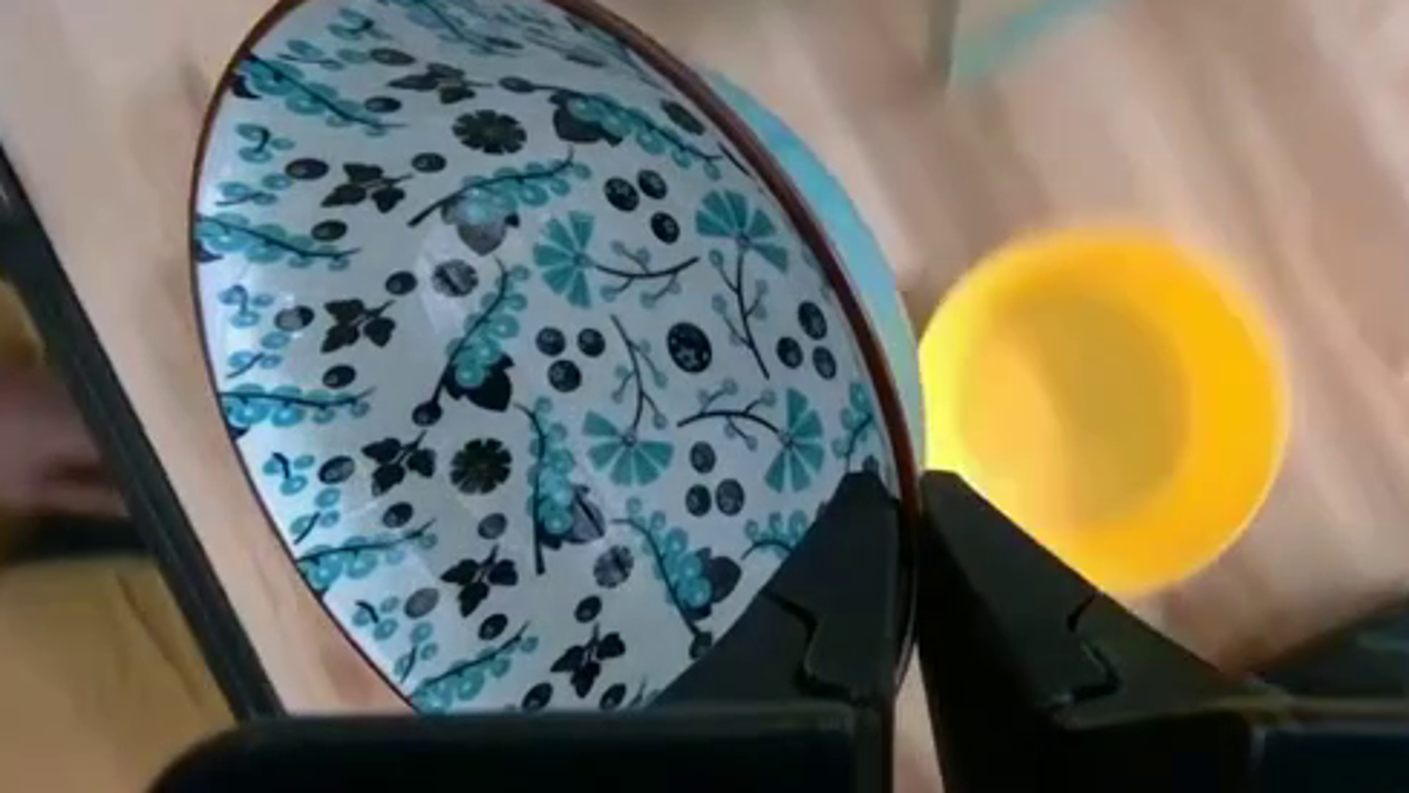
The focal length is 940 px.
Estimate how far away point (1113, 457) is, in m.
0.34
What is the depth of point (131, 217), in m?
0.38
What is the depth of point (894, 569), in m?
0.08
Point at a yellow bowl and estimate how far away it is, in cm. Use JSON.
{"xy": [1107, 402], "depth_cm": 34.0}
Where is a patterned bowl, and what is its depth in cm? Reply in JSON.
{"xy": [557, 396], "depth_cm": 16.3}
